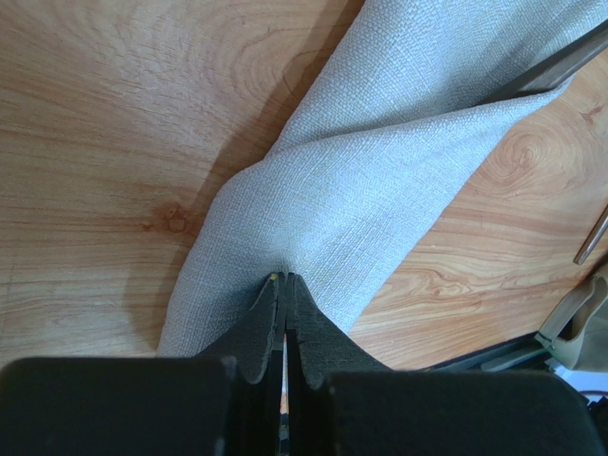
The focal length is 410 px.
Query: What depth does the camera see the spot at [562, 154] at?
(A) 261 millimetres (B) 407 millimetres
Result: A
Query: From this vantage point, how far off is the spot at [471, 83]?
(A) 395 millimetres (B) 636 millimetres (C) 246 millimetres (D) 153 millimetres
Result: D
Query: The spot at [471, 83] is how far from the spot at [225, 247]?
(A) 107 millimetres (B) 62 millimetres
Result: A
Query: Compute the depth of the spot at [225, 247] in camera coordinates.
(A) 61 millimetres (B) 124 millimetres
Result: B
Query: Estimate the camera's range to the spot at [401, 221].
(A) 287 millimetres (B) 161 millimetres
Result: B
